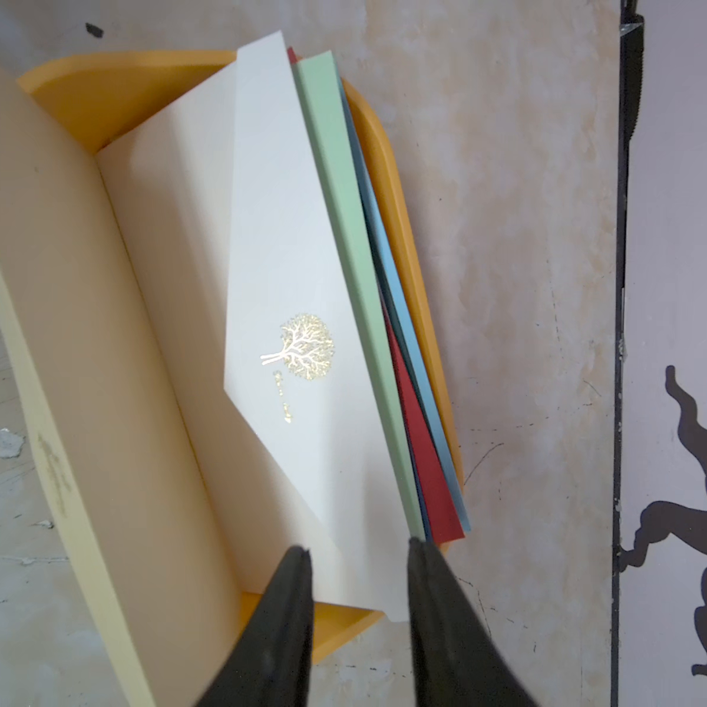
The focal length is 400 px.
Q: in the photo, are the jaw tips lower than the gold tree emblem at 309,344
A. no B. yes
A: B.
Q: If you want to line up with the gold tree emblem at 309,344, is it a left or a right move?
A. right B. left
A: B.
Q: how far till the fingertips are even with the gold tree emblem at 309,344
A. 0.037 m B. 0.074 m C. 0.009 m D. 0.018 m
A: B.
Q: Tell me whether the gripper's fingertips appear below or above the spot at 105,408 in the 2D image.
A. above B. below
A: B.
